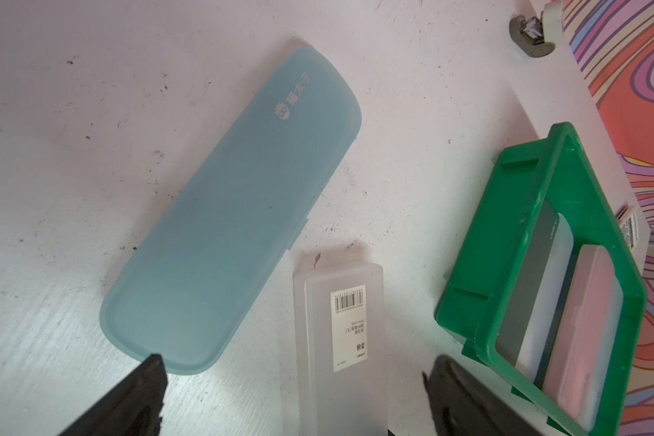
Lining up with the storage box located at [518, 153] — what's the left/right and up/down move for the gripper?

right by 9.9 inches, then up by 0.3 inches

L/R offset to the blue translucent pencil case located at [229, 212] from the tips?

left by 1.6 inches

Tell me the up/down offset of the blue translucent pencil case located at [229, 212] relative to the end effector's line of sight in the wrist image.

up by 0.5 inches

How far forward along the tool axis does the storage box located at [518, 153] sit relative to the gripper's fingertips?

9.6 inches

